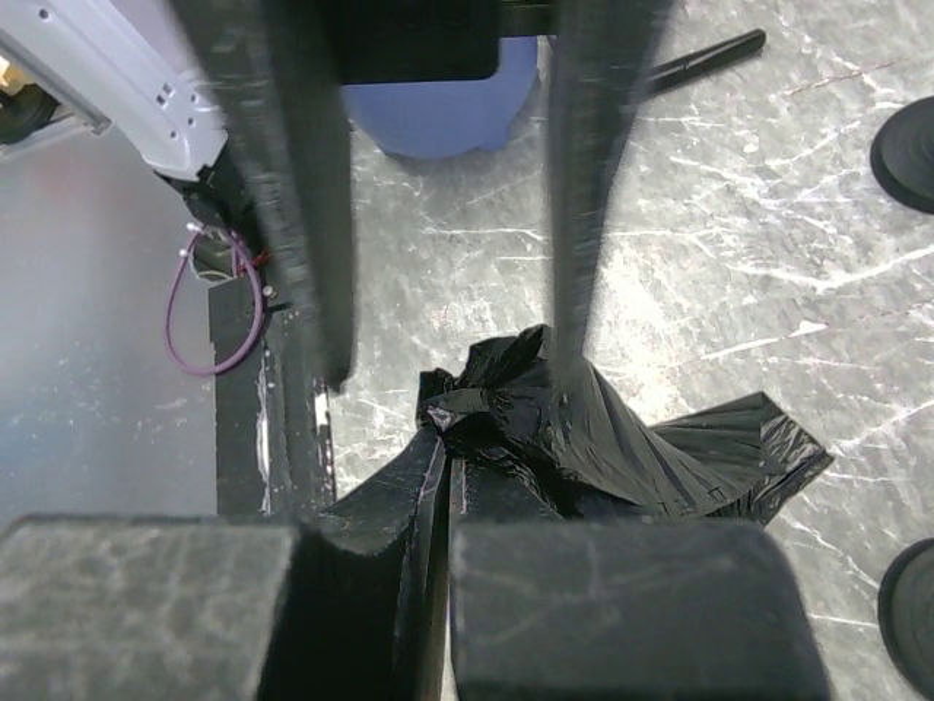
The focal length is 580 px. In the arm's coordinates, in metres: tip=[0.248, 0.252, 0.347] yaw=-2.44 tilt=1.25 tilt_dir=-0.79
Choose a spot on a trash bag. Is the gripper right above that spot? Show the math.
Trash bag: at (737, 459)
Spot straight below the gripper: (575, 519)
Gap right in the picture ≈ 0.124 m
Gap up in the picture ≈ 0.042 m
Picture right, in the arm's axes = (cos(yaw), sin(yaw)) = (cos(-2.44), sin(-2.44)) = (-0.764, -0.645)
Picture up, in the arm's axes = (-sin(yaw), cos(yaw)) = (0.645, -0.764)
Move = gap right × picture right + gap up × picture up = 0.124 × (-0.764, -0.645) + 0.042 × (0.645, -0.764) = (-0.068, -0.112) m
Target = tip + move = (0.248, 0.252) + (-0.068, -0.112) = (0.180, 0.140) m
Length of the move = √((-0.068)² + (-0.112)²) = 0.131 m
Lined up (within 0.02 m)? 0.131 ≥ 0.02, so no
